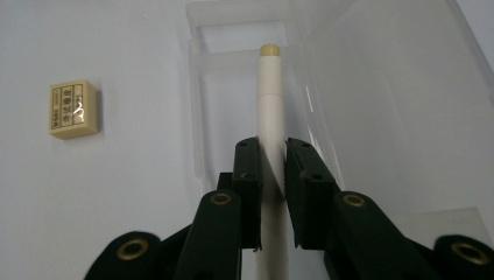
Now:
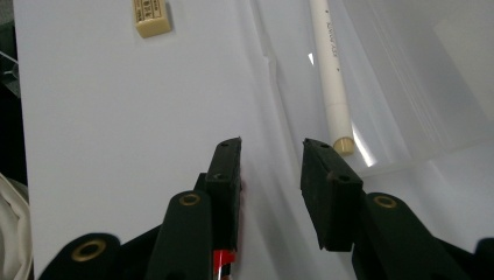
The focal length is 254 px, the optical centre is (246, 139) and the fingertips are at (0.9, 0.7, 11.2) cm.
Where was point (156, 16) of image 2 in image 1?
[76, 123]
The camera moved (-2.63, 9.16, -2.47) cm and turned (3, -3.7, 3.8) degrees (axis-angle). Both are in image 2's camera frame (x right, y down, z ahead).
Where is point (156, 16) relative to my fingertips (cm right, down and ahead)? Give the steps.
Same point in image 1: (76, 123)
Lens distortion: small
Corrected for the turn = (76, 123) rotated by (-3, 3.7, -3.8) degrees = (99, 147)
Shift in y = 147 - 16 = 131 px
Pixels from centre = 147 - 139 = 8 px
Depth = (focal length * move down - pixels from centre * move ahead) / shift = (254 * 9.16 - 8 * (-2.47)) / 131 = (2326.64 - (-19.76)) / 131 = 2346.4 / 131 = 17.9 cm
Right of the camera = (x - centre x) * depth / focal length = (156 - 246) * 17.9 / 254 = -6.3 cm
Down from the camera = (y - centre y) * depth / focal length = (16 - 139) * 17.9 / 254 = -8.7 cm
From the fingertips = (right, down, depth) - fingertips = (-6.3, -8.7, 17.9) - (0.9, 0.7, 11.2) = (-7.2, -9.4, 6.7) cm
Between the fingers? no
